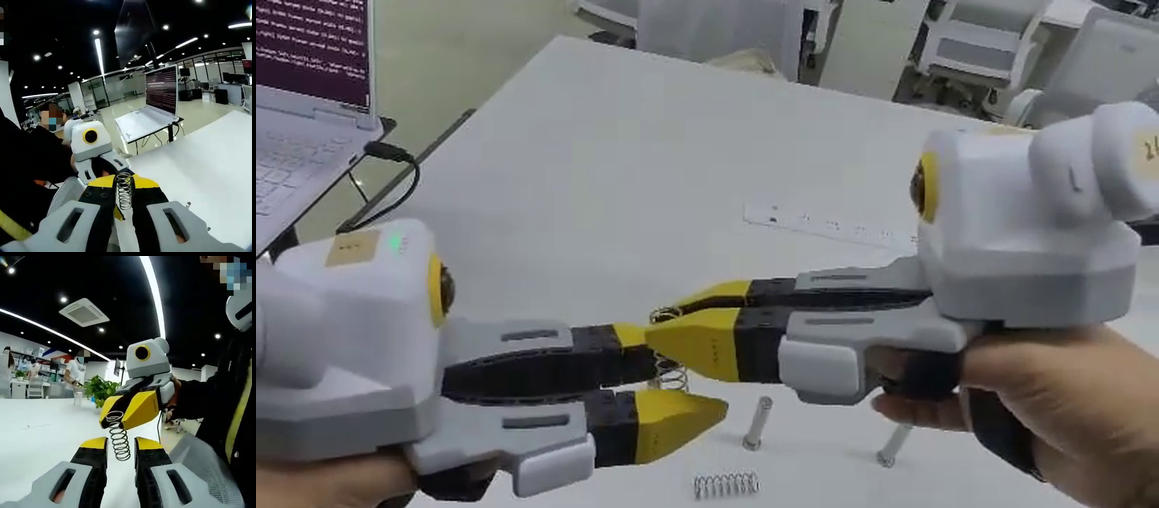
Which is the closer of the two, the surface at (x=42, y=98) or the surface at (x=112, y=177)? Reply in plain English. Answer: Should be the surface at (x=112, y=177).
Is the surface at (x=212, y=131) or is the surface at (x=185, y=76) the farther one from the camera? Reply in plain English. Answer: That would be the surface at (x=185, y=76).
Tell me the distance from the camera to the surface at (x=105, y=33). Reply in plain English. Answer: Approximately 7.8 ft.
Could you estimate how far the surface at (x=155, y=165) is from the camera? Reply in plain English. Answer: Approximately 1.5 ft.
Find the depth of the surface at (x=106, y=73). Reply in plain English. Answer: 17.1 ft.
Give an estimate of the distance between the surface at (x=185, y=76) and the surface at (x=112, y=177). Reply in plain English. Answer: Around 17.3 ft, point to point.
